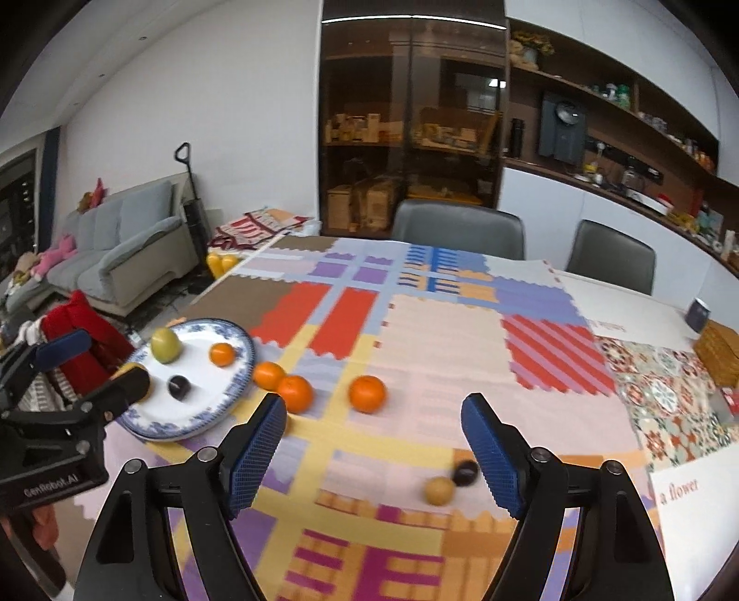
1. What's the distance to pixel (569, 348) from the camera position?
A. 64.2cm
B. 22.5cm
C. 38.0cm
C
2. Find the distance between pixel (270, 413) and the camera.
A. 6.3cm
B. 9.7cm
B
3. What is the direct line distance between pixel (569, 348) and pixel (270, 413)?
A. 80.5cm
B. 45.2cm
B
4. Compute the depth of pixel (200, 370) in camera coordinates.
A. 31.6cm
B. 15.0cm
A
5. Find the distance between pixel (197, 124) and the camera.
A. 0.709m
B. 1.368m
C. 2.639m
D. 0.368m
B
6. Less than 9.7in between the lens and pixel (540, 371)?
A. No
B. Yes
A
